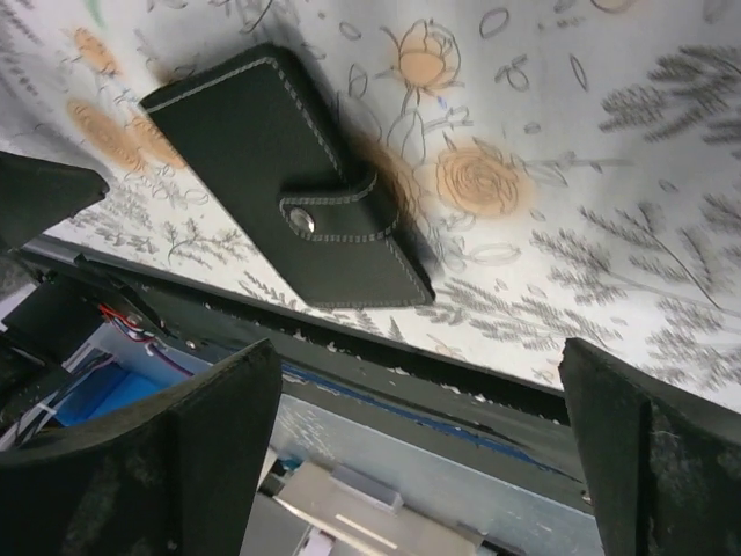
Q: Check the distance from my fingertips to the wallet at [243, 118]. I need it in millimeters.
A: Distance from the claw tips to the wallet at [243, 118] is estimated at 88 millimeters.
